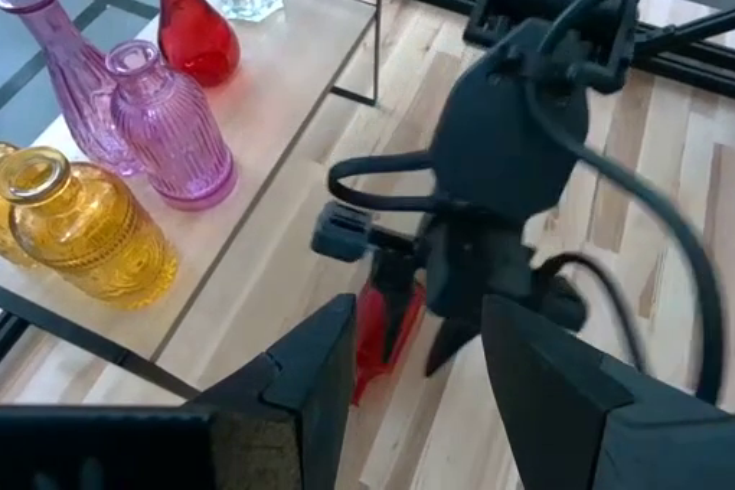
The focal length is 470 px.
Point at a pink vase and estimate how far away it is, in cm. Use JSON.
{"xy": [160, 110], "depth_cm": 30.0}
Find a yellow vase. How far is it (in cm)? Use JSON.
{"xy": [84, 228], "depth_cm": 25.1}
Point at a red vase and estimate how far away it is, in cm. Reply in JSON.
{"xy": [199, 43], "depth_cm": 39.4}
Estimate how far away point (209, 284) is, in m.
0.492
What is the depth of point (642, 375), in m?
0.068
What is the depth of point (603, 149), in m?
0.594
